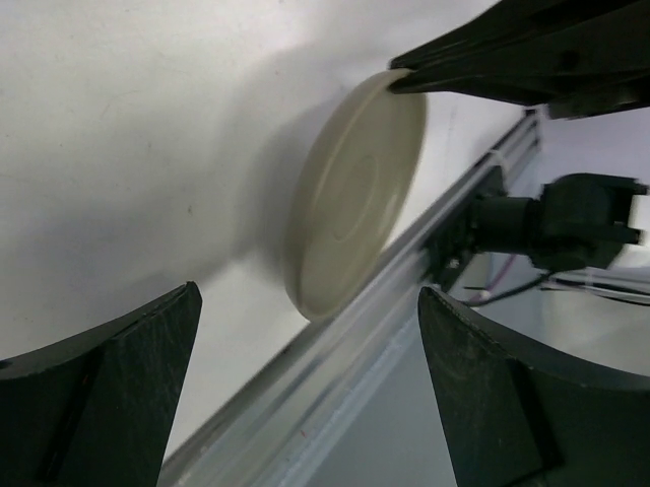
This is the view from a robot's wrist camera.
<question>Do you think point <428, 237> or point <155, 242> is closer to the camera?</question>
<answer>point <155, 242></answer>
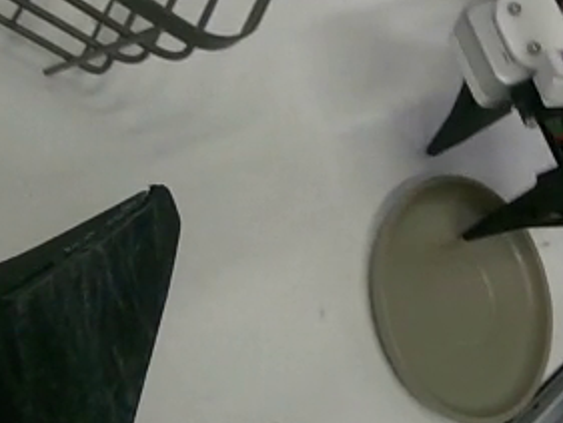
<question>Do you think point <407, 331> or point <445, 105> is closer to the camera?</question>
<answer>point <407, 331></answer>
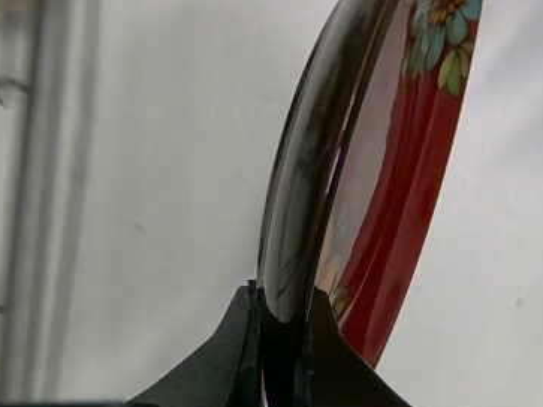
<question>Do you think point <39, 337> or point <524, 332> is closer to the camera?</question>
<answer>point <39, 337></answer>
